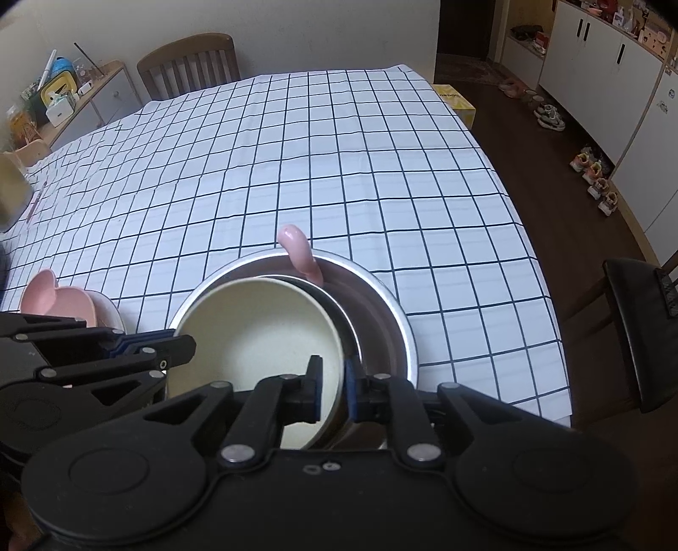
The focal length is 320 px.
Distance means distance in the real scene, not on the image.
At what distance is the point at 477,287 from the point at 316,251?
15.9 centimetres

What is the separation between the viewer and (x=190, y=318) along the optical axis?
0.573 ft

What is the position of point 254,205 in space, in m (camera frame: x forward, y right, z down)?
(0.355, -0.093, -0.098)

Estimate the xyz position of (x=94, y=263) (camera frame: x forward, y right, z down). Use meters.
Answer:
(0.340, -0.326, -0.034)

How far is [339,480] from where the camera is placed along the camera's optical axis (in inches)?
1.97

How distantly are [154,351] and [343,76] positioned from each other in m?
0.597

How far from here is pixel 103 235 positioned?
1.191ft

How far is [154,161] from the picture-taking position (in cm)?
43.2

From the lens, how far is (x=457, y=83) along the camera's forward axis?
75.63 inches

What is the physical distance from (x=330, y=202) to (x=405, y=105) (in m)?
0.260

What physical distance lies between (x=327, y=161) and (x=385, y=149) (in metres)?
0.081

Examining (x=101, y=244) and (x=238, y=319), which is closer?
(x=238, y=319)

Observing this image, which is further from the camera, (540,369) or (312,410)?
(540,369)

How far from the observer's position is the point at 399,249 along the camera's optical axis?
0.311m

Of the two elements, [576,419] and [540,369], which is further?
[576,419]

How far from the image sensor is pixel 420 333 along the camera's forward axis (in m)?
0.267

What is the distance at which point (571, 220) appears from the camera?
1.231 meters

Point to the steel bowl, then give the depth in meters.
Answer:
(394, 322), 0.220 meters
